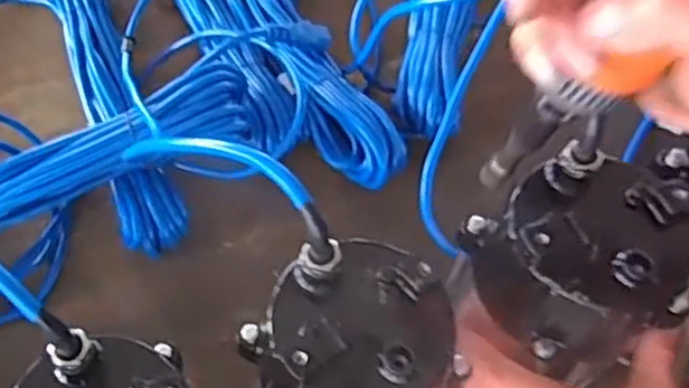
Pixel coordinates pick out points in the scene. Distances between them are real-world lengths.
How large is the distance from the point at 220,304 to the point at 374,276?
0.27 meters

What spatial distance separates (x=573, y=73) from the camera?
274 mm

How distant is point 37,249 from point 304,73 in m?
0.27

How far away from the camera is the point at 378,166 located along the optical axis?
0.61m

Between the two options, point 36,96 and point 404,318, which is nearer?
point 404,318

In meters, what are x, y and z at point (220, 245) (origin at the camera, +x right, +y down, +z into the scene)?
(-0.105, 0.044, 0.614)

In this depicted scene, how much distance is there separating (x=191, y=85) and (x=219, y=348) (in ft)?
0.69

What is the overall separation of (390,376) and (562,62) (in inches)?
5.83

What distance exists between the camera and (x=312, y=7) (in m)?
0.77

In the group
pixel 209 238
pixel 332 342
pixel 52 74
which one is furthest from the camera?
pixel 52 74

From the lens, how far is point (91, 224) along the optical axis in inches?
24.04

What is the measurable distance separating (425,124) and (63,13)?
36.2 centimetres

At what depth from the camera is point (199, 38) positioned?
0.66 metres

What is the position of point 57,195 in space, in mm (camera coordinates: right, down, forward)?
(-227, 1, 553)

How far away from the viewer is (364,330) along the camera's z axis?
0.34 m

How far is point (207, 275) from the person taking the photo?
0.60 meters

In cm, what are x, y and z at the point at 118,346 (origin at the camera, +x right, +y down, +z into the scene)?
(-10.5, 7.1, 32.8)

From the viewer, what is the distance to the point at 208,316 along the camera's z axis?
58.8 cm

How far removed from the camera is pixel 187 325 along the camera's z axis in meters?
0.59

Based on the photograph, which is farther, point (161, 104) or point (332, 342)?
point (161, 104)

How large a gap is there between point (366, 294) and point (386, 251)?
0.084 ft

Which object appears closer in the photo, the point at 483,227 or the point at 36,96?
the point at 483,227

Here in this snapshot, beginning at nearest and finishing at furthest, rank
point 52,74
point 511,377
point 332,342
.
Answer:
point 332,342
point 511,377
point 52,74
